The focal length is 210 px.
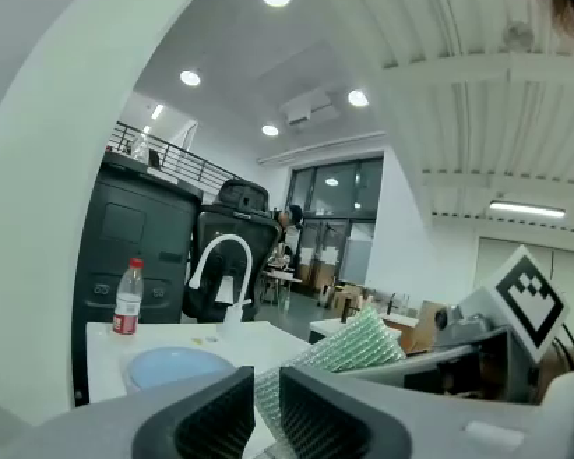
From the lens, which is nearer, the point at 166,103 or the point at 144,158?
the point at 144,158

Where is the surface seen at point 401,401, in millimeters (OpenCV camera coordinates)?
(43, 58, 55)

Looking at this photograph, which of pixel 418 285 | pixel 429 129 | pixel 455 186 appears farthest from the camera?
pixel 418 285

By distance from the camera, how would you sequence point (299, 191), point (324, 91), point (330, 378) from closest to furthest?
point (330, 378) → point (324, 91) → point (299, 191)

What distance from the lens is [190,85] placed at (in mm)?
4749

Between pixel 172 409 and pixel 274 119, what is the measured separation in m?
6.864

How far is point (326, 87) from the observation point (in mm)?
4714

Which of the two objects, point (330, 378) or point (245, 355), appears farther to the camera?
point (245, 355)

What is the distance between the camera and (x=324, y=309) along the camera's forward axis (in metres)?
4.780

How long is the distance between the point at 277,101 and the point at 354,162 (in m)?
2.887

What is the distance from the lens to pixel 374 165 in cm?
607.9

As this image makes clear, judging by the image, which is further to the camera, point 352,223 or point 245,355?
point 352,223

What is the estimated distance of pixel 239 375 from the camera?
0.271ft

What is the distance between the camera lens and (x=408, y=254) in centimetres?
458.4

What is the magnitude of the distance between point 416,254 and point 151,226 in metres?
5.155

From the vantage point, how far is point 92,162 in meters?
0.280

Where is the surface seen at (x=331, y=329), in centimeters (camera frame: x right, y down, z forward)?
(27.4, 58.4, 114.3)

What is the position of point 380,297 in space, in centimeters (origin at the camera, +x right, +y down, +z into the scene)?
(223.8, 155.2, 462.8)

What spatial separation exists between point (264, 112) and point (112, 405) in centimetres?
674.9

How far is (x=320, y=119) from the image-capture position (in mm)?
5817

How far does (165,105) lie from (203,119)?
1.128 m

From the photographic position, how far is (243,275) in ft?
3.969

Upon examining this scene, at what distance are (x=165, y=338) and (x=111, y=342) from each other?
15.8 centimetres
